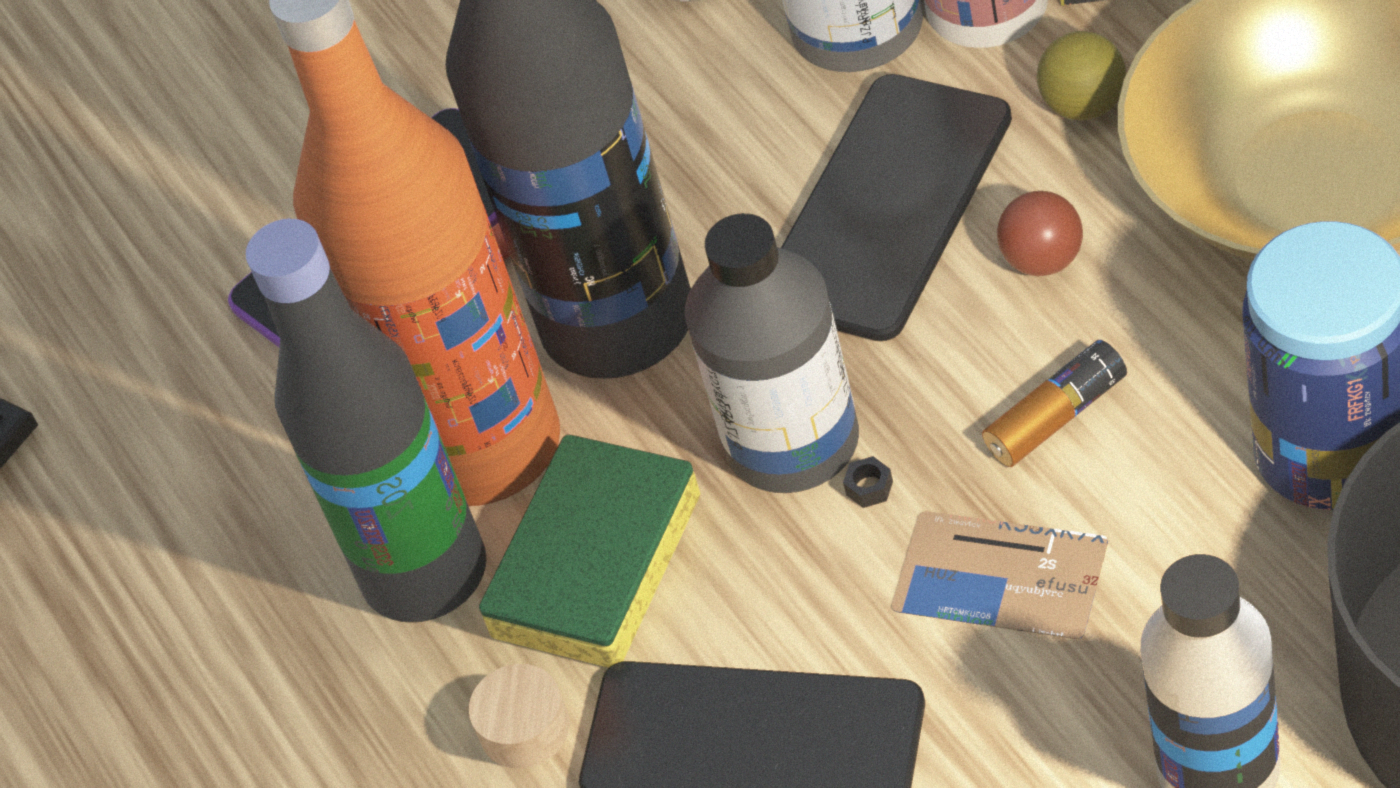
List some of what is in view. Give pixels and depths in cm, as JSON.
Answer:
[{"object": "ball", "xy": [1081, 75], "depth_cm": 155.6}]

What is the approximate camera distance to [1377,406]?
1.368 meters

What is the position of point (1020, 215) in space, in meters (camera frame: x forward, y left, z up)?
(1.510, -0.147, 0.082)

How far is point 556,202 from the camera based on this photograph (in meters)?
1.444

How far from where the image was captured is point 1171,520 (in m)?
1.440

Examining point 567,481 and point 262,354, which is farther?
point 262,354

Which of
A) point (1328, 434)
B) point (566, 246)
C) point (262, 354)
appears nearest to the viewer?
point (1328, 434)

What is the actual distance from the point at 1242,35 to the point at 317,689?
534mm

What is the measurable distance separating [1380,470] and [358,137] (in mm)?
439

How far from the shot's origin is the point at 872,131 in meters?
1.597

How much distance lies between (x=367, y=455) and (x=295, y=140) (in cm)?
33.9

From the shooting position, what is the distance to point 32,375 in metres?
1.611

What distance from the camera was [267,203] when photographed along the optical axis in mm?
1652

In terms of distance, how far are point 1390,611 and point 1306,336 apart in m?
0.135

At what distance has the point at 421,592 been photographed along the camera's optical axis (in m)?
1.462

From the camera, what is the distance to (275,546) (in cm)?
152.0

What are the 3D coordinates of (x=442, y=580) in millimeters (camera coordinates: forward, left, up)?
(1462, 115, -83)

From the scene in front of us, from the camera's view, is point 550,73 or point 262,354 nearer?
point 550,73
